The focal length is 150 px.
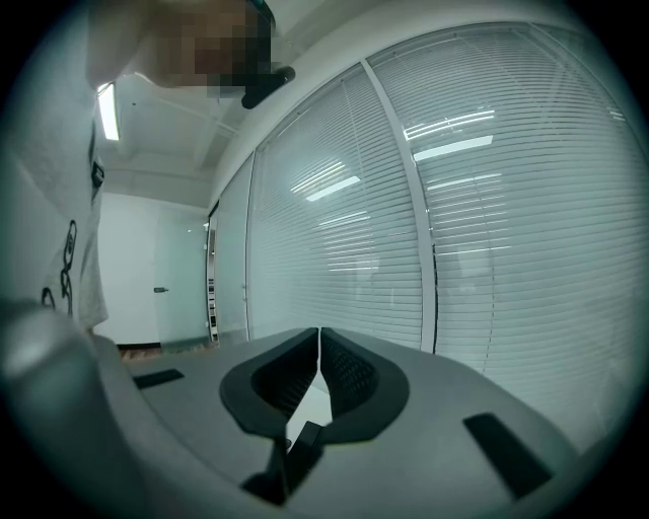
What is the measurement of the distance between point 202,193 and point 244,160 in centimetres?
205.3

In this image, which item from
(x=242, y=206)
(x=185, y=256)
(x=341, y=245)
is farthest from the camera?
(x=185, y=256)

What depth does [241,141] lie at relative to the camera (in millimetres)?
1537

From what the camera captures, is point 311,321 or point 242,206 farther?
point 242,206

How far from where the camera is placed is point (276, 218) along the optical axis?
0.856m

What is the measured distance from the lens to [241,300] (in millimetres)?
1102

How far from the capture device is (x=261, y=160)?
110.3cm

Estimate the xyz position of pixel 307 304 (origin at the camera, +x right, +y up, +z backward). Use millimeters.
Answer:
(-78, -214, -660)

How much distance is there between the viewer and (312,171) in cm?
68.9

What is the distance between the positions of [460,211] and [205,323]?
11.819ft

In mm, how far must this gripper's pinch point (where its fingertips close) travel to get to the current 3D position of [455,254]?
417

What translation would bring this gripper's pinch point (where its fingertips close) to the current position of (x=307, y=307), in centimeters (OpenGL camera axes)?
(-7.1, -17.5, -55.3)

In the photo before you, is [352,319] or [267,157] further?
[267,157]

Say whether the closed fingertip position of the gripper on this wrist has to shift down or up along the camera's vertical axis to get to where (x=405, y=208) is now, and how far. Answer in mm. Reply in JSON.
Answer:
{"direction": "up", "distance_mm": 199}

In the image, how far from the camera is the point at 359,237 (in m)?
0.521

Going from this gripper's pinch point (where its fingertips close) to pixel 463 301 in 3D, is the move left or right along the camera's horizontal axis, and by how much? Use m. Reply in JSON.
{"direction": "right", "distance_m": 0.364}

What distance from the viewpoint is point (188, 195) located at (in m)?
2.273

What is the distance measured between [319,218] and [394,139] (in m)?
0.421

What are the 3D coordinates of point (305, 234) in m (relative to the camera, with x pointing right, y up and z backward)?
(-0.090, 0.100, -0.692)

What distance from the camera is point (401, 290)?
42.3 centimetres

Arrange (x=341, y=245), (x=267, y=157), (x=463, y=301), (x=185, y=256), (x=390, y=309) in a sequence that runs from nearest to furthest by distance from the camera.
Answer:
(x=463, y=301) < (x=390, y=309) < (x=341, y=245) < (x=267, y=157) < (x=185, y=256)

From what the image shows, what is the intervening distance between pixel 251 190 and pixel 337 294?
3.573 feet

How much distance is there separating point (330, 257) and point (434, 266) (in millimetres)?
365

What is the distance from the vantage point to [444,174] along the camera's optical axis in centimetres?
34.3

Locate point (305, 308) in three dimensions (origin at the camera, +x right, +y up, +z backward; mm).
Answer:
(-89, -236, -669)

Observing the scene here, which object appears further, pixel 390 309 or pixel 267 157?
pixel 267 157

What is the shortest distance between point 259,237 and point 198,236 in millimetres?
2432
